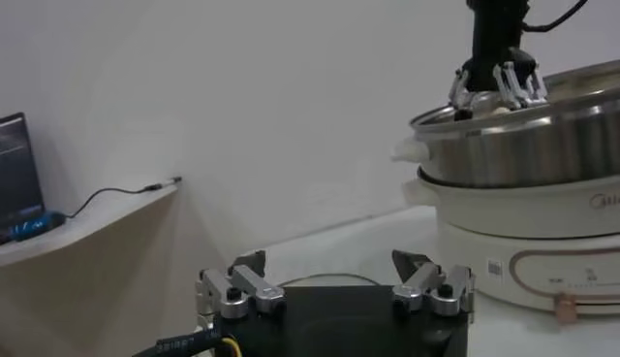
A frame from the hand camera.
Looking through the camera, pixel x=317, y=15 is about 66 cm away.
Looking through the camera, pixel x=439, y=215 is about 42 cm away.
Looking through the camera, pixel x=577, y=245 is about 29 cm away.
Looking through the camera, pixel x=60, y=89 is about 75 cm away.
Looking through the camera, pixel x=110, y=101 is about 75 cm away.
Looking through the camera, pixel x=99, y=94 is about 75 cm away.
